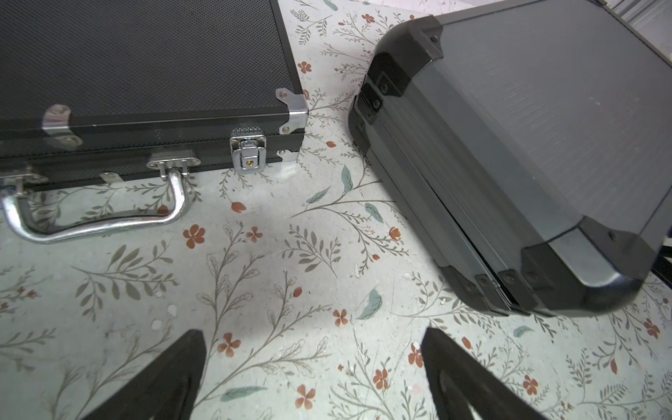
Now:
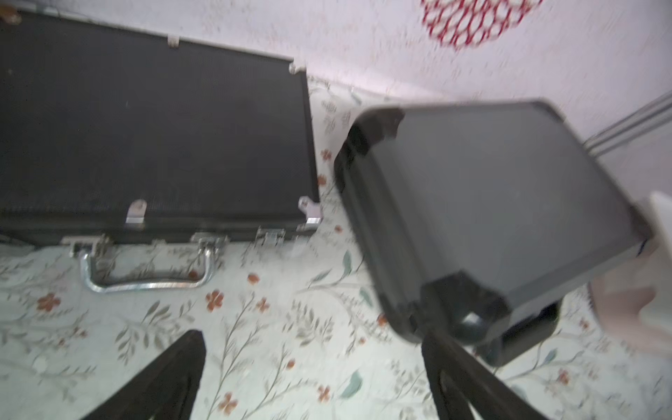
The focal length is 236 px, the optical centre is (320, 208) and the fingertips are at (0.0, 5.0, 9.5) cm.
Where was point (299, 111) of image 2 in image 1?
[262, 2]
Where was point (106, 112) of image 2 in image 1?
out of view
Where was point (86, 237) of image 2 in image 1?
[5, 175]
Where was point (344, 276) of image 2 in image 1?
[345, 193]
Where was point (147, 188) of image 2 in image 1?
[68, 91]
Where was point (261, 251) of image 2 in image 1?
[243, 176]
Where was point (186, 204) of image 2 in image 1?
[124, 107]
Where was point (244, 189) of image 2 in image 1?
[203, 87]
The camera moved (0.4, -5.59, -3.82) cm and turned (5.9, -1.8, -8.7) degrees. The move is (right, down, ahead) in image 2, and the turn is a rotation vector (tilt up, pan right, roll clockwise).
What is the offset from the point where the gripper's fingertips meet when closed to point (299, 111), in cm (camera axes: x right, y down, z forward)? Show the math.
In image 1: (262, 2)
Lens distortion: small
Without the rotation = (262, 2) rotated by (-5.9, 1.8, 8.7) degrees = (301, 37)
Parallax in y = 37 - 111 = -74 px
Pixels from centre = 37 - 208 = -171 px
Depth = (focal length * move down - pixels from centre * move ahead) / parallax = (236 * (-5.59) - (-171) * (-3.82)) / (-74) = (-1319.24 - 653.22) / (-74) = -1972.46 / (-74) = 26.7 cm
Right of the camera ≈ -2.3 cm
Down from the camera ≈ -10.3 cm
From the fingertips = (right, down, depth) - fingertips = (-2.3, -10.3, 26.7) - (0.0, 5.0, 9.5) = (-2.3, -15.3, 17.2) cm
Would the fingertips close on that exact spot? no
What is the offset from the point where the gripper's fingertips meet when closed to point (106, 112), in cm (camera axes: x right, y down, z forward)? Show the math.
In image 1: out of view, so can't triangulate
Estimated depth ≈ 20.5 cm
Right of the camera ≈ -18.5 cm
Down from the camera ≈ -7.8 cm
From the fingertips = (right, down, depth) - fingertips = (-18.5, -7.8, 20.5) - (0.0, 5.0, 9.5) = (-18.5, -12.8, 11.0) cm
Would the fingertips close on that exact spot? no
